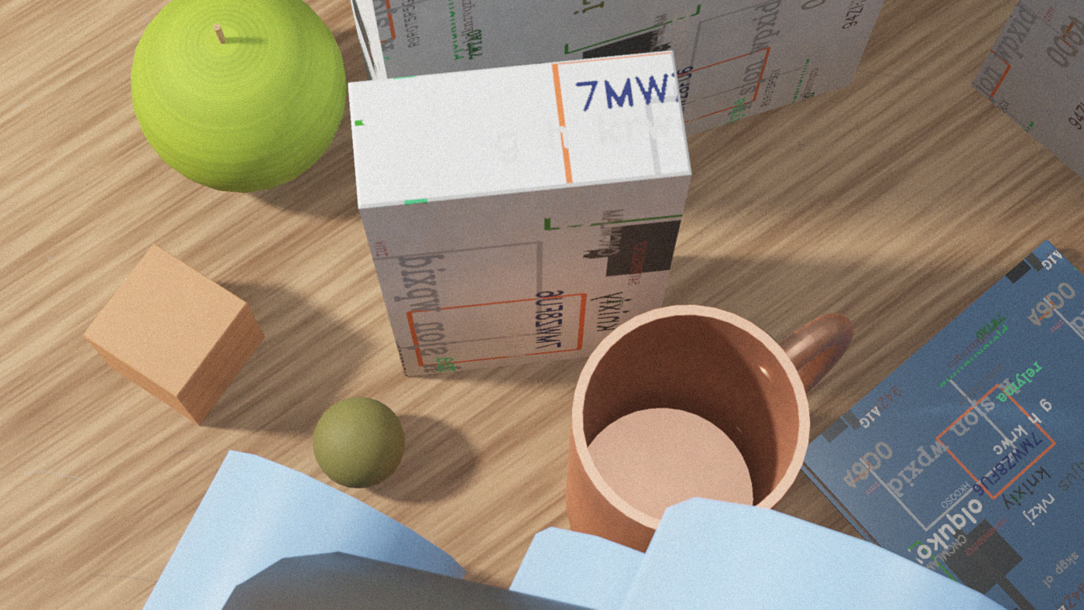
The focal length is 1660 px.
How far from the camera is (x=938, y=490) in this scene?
58.0 cm

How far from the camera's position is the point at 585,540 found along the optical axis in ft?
1.102

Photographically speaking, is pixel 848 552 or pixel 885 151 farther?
pixel 885 151

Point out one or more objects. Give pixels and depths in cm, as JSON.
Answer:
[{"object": "ball", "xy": [358, 442], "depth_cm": 56.3}, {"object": "box", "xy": [520, 205], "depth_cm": 45.6}]

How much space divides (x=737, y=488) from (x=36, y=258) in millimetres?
272

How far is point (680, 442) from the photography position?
0.592 meters

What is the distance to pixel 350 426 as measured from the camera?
0.564 metres

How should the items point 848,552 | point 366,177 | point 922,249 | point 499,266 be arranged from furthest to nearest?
point 922,249 > point 499,266 > point 366,177 > point 848,552

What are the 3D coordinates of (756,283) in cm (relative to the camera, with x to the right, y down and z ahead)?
(8.0, -0.8, 61.5)

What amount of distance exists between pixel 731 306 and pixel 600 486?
0.155m

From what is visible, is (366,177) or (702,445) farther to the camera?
(702,445)

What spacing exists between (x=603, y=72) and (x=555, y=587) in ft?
0.566

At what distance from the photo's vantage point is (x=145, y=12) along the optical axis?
2.129 ft

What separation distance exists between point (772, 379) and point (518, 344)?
0.110m

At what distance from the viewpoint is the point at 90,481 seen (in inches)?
23.25

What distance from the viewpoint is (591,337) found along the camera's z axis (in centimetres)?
58.1

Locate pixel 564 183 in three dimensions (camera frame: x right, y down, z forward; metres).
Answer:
(0.006, -0.033, 0.447)

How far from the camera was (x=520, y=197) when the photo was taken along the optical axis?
45.1 cm
